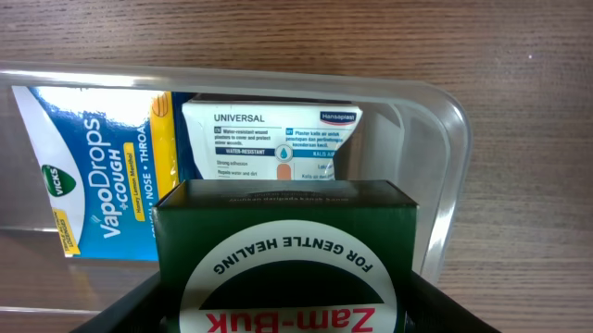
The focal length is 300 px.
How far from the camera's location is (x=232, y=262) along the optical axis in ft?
0.237

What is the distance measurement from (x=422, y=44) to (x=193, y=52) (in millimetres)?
131

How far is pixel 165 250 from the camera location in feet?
0.233

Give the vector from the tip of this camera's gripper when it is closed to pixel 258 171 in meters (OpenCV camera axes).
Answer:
(-0.017, -0.032, 0.046)

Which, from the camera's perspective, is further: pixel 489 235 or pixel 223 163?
pixel 489 235

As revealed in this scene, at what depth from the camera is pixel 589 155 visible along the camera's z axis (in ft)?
0.640

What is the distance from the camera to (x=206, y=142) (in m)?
0.139

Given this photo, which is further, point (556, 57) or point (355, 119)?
point (556, 57)

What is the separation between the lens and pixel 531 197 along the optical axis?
20.7cm

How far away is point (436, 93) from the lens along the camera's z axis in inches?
7.10

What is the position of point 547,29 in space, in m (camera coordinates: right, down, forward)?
(0.142, -0.076, 0.167)

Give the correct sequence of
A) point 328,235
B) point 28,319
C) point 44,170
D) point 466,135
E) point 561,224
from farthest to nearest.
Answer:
point 28,319
point 561,224
point 466,135
point 44,170
point 328,235

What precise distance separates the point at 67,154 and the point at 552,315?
372mm

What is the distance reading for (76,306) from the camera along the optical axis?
9.68 inches

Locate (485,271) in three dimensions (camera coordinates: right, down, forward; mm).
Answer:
(149, 83, 231)

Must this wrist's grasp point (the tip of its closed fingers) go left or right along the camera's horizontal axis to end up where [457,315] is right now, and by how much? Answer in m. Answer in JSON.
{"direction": "right", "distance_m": 0.034}

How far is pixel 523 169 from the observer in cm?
19.9

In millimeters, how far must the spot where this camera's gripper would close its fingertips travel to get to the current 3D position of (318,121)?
67

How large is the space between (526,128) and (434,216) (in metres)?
0.080

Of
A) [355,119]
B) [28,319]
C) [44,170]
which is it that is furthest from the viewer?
[28,319]

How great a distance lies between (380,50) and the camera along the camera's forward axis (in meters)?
0.171

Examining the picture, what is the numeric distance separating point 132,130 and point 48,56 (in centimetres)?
7.7

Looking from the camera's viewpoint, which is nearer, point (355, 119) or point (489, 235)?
point (355, 119)

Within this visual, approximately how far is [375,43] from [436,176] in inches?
3.80

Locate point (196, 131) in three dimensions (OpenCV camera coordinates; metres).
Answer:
(-0.045, -0.015, 0.138)

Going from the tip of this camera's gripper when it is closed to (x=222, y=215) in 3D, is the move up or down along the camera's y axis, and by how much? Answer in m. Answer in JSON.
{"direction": "up", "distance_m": 0.023}

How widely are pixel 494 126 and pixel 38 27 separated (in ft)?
0.903
